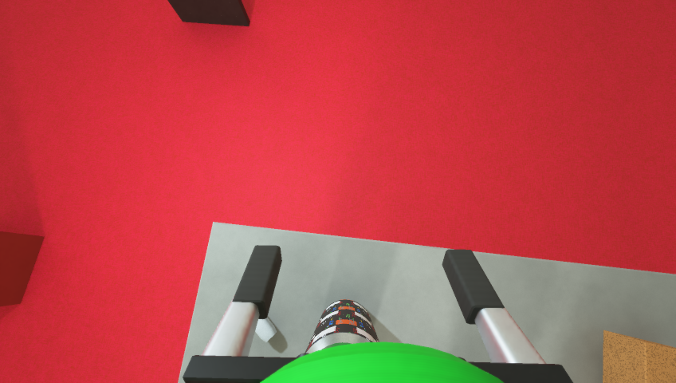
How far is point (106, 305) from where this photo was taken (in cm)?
114.3

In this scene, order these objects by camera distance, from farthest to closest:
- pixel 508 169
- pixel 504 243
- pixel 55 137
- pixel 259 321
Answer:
pixel 55 137 → pixel 508 169 → pixel 504 243 → pixel 259 321

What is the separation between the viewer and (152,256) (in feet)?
3.883

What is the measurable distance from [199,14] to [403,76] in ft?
3.584

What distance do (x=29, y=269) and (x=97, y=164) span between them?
1.676 feet

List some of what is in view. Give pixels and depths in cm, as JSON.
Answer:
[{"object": "plug", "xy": [265, 329], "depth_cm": 26.6}]

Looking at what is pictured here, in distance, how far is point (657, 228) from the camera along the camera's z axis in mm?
1138

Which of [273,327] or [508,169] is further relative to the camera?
[508,169]

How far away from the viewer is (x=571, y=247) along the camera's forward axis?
1.132m

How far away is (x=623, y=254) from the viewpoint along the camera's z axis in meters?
1.119

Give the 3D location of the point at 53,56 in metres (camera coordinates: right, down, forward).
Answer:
(-1.506, -0.716, 1.448)

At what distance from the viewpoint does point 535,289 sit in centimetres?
27.8

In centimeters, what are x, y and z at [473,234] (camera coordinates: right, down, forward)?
(57.3, 18.1, 115.9)

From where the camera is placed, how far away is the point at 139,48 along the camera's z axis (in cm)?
144.0

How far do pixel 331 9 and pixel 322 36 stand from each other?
17.1 centimetres

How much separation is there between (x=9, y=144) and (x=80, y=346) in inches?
41.51

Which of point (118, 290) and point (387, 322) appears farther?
point (118, 290)

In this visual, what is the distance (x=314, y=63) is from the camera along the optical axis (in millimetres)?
1382
